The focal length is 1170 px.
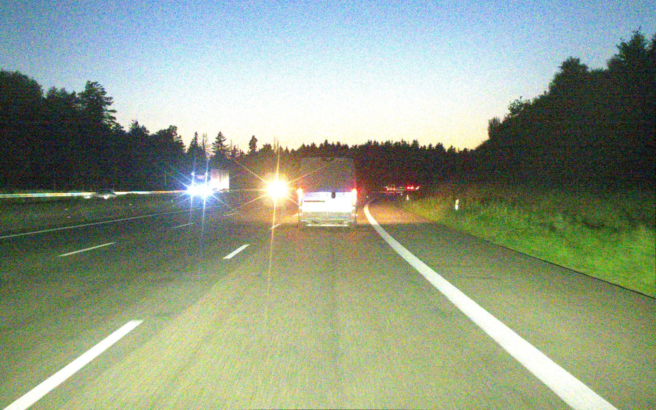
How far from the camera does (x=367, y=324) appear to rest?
13.2 m

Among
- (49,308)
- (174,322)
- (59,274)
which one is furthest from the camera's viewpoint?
(59,274)

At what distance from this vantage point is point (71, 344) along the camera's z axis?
11.2 metres

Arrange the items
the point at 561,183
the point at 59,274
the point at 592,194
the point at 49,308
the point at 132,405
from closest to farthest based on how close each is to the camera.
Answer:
the point at 132,405, the point at 49,308, the point at 59,274, the point at 592,194, the point at 561,183

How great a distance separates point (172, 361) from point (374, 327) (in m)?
3.40

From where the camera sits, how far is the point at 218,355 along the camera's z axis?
1059 cm

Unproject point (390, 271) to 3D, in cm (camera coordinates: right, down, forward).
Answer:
(118, 128, 2138)

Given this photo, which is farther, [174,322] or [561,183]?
[561,183]

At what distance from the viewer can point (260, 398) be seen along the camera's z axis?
8526 mm

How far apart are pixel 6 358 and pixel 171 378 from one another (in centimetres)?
193

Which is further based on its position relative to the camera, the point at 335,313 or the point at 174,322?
the point at 335,313

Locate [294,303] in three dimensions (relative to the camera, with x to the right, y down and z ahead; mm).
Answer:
(-411, 1349, 15470)

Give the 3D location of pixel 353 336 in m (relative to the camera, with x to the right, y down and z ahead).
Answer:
(0.28, 1.39, 12.08)

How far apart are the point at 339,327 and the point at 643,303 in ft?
16.9

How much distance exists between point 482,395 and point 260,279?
10455 mm

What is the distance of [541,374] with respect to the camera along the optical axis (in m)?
9.76

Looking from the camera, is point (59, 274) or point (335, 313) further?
point (59, 274)

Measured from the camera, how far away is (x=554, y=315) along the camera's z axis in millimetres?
14283

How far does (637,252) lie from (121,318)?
10.8 m

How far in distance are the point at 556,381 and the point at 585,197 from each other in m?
29.8

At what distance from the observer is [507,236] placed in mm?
33599

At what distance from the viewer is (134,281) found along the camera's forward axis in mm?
18533

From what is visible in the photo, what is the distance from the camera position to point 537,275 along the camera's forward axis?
20543 millimetres
